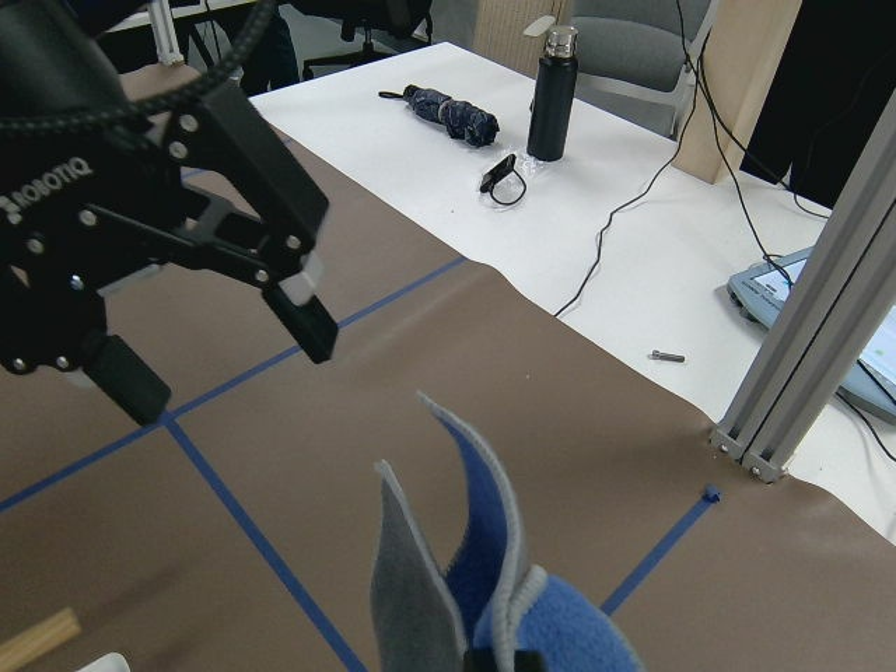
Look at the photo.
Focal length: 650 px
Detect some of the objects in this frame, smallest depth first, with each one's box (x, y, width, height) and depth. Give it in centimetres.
- small metal bolt: [168, 141, 20, 19], 24.8 cm
- wooden stick: [0, 608, 81, 64], 35.0 cm
- aluminum profile post: [713, 94, 183, 389], 46.3 cm
- light blue electronic device: [728, 248, 168, 176], 92.5 cm
- black water bottle: [526, 25, 52, 136], 113.8 cm
- folded dark umbrella: [379, 85, 121, 62], 126.1 cm

